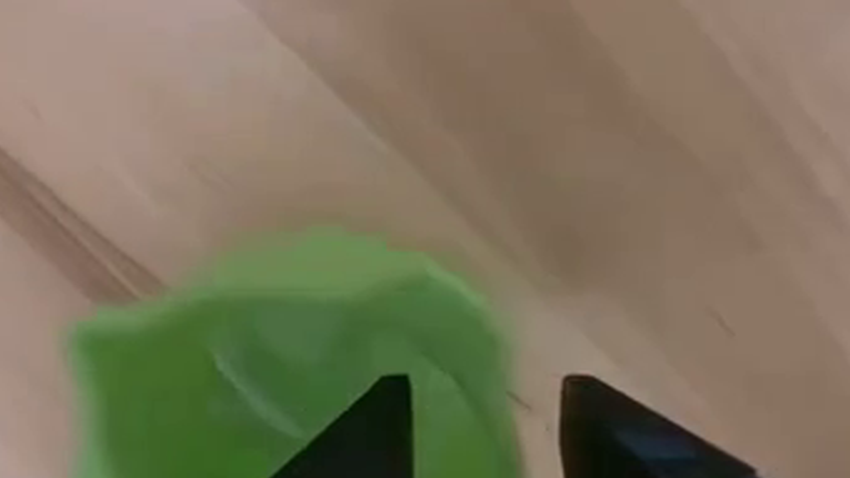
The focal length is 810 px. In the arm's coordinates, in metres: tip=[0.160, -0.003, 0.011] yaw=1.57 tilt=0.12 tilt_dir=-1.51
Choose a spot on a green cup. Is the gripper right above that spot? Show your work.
Green cup: pixel (223, 369)
Where the gripper would land: (503, 327)
Error right in the picture ~ -0.044 m
Error up in the picture ~ -0.006 m
Picture right, in the arm's axes = (cos(yaw), sin(yaw)) = (cos(1.57), sin(1.57)) = (0.001, 1.000)
Picture up, in the arm's axes = (-sin(yaw), cos(yaw)) = (-1.000, 0.001)
Move = error right * picture right + error up * picture up = -0.044 * (0.001, 1.000) + (-0.006) * (-1.000, 0.001) = (0.006, -0.044) m
Target = tip + move = (0.160, -0.003) + (0.006, -0.044) = (0.166, -0.047) m
Length of the move = sqrt(0.006**2 + (-0.044)**2) = 0.044 m
Lined up (within 0.02 m)? 0.044 >= 0.02, so no
